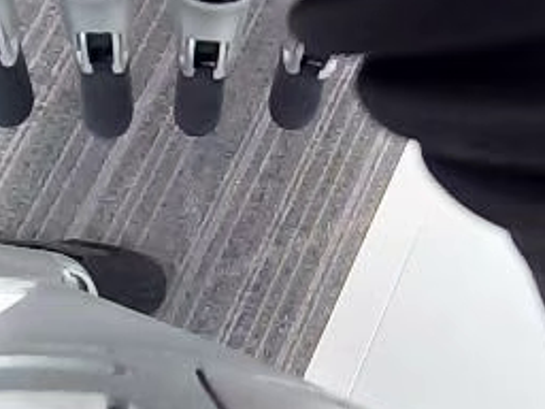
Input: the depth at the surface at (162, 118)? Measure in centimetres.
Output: 58.2 cm.
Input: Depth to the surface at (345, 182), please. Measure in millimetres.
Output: 646 mm.
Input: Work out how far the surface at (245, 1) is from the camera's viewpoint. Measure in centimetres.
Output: 17.3 cm.
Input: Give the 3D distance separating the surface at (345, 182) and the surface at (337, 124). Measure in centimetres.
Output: 5.8 cm.
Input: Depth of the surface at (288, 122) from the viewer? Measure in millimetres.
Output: 184 mm.
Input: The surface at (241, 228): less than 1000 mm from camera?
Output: Yes.
